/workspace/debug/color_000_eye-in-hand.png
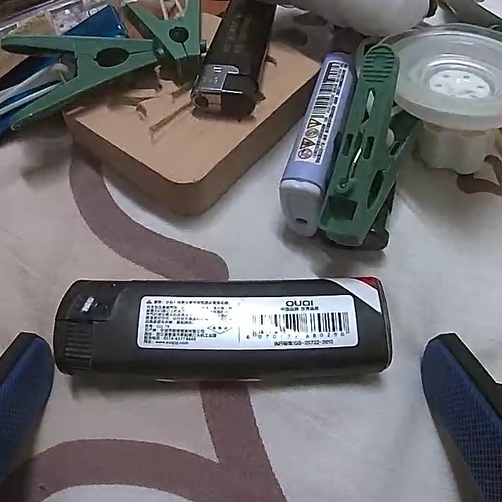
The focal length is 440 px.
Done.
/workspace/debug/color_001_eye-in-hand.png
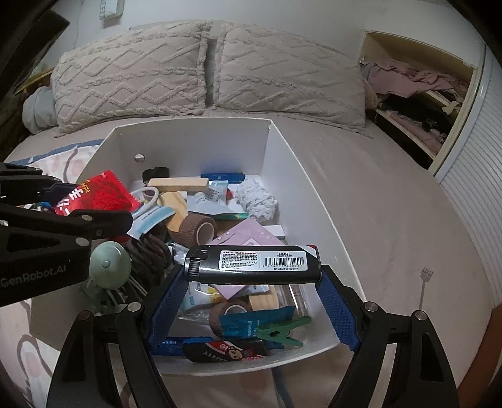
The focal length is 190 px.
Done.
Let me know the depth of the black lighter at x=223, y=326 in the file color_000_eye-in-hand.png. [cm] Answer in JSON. {"estimate_cm": 9.3}
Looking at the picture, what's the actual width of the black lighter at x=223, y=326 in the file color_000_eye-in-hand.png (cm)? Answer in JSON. {"estimate_cm": 2.2}
